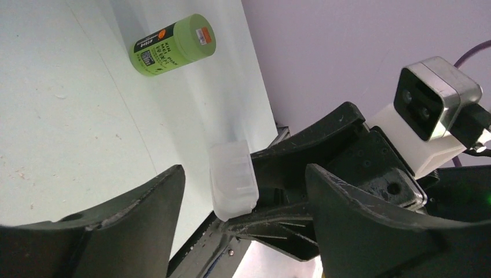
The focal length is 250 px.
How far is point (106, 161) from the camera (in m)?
0.284
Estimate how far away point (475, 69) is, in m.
0.538
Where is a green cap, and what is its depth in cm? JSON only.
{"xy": [193, 31], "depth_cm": 28.1}
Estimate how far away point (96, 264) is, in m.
0.064
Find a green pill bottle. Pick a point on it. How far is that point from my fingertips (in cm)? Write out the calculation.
Where the fingertips would meet: at (244, 171), depth ~ 14.9 cm
Green pill bottle: at (181, 43), depth ~ 28.5 cm
Forward = object depth - fingertip depth = 28.5 - 14.9 = 13.6 cm
Right of the fingertips ~ -7.4 cm
Down from the fingertips ~ -12.9 cm
Straight-line distance = sqrt(forward**2 + right**2 + down**2) = sqrt(13.6**2 + (-7.4)**2 + (-12.9)**2) = 20.2 cm
